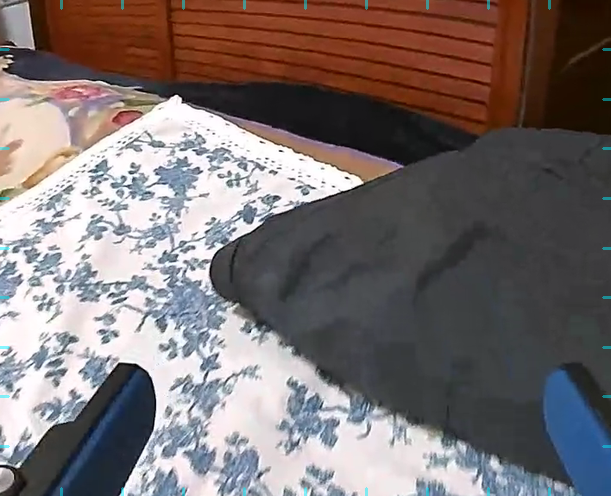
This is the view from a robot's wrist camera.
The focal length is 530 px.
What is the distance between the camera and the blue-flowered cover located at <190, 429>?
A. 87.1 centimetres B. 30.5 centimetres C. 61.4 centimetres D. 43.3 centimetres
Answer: B. 30.5 centimetres
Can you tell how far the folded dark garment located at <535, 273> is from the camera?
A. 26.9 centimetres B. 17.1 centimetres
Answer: A. 26.9 centimetres
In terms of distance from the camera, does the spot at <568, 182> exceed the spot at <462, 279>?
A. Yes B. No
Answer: A. Yes
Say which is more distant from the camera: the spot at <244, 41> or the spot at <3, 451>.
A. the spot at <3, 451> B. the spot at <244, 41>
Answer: B. the spot at <244, 41>
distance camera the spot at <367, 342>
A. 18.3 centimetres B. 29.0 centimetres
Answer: B. 29.0 centimetres
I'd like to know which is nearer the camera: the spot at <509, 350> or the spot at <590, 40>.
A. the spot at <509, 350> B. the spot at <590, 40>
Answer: A. the spot at <509, 350>
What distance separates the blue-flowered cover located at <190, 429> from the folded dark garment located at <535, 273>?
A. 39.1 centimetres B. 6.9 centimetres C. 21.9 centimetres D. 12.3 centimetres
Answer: C. 21.9 centimetres
